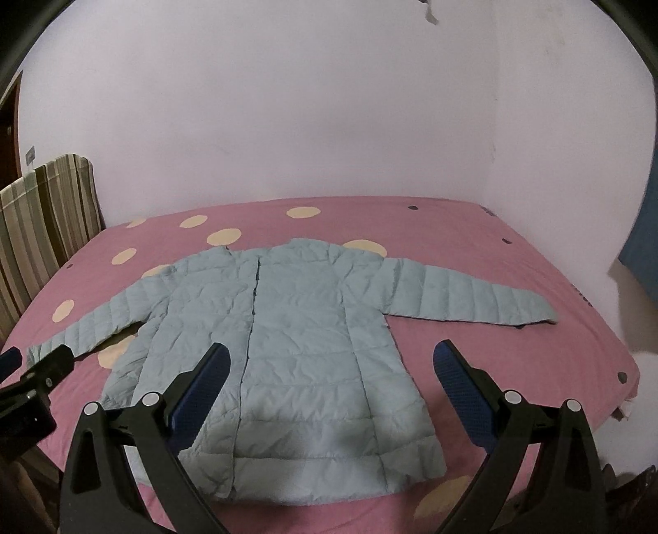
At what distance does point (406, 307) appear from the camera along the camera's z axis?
0.44 m

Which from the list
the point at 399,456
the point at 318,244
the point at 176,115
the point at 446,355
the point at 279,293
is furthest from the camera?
the point at 176,115

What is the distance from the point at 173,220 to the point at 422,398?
98.8 centimetres

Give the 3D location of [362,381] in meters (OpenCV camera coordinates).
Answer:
(0.038, 0.137, 0.308)

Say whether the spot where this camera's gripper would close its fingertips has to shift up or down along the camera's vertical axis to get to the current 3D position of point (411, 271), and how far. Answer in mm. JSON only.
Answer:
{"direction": "up", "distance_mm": 48}

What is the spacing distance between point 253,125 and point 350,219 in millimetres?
515

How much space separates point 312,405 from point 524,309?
444mm

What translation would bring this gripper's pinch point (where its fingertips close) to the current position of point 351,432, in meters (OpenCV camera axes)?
(0.019, 0.142, 0.119)

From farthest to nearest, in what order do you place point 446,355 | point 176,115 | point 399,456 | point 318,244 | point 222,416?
1. point 176,115
2. point 318,244
3. point 222,416
4. point 399,456
5. point 446,355

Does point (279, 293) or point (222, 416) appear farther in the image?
point (279, 293)

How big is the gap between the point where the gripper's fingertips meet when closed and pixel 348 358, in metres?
0.23

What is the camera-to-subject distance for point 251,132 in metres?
0.78

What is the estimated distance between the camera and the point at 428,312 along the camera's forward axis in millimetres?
430

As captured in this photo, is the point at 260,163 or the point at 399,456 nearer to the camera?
the point at 399,456

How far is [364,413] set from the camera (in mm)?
270

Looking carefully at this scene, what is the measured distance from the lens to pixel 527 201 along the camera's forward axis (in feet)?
2.33

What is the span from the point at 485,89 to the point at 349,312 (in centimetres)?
108.1

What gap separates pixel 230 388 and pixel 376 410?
188mm

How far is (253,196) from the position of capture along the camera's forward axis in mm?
927

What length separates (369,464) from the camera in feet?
0.70

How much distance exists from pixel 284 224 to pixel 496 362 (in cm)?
65.0

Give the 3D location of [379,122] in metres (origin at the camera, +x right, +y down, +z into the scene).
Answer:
(0.168, -0.577, 0.799)

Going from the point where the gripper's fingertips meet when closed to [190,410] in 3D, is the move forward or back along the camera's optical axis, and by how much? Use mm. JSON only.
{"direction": "back", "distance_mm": 61}

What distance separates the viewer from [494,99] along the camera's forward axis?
2.329 ft

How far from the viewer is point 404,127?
2.664 feet

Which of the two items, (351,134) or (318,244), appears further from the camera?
(351,134)

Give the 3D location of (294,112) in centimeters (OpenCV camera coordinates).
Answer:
(-14.2, -59.3, 75.8)
